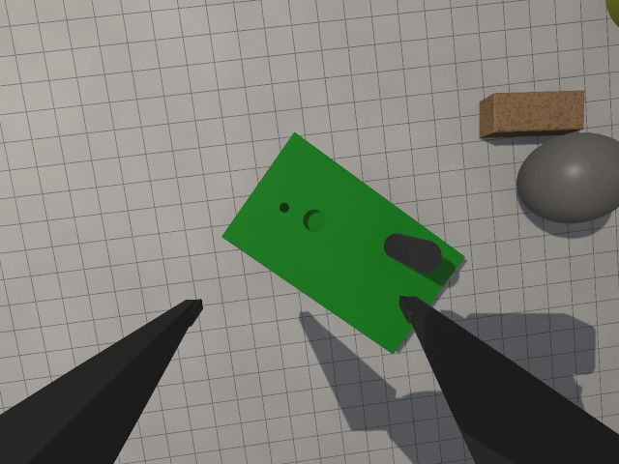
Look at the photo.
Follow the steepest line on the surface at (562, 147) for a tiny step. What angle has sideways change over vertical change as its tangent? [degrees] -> 25°
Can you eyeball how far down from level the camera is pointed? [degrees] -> 85°
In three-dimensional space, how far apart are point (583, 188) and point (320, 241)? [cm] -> 15.3 centimeters
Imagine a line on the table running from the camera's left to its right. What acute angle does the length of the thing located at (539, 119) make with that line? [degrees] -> 2°
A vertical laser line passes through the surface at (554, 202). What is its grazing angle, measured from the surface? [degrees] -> 25°
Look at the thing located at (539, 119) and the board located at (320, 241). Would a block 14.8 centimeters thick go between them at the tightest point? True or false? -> false
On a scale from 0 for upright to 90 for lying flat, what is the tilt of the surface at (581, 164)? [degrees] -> 54°
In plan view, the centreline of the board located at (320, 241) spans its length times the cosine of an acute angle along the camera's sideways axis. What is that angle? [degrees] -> 35°
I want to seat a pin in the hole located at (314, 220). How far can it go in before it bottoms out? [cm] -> 0.6 centimeters
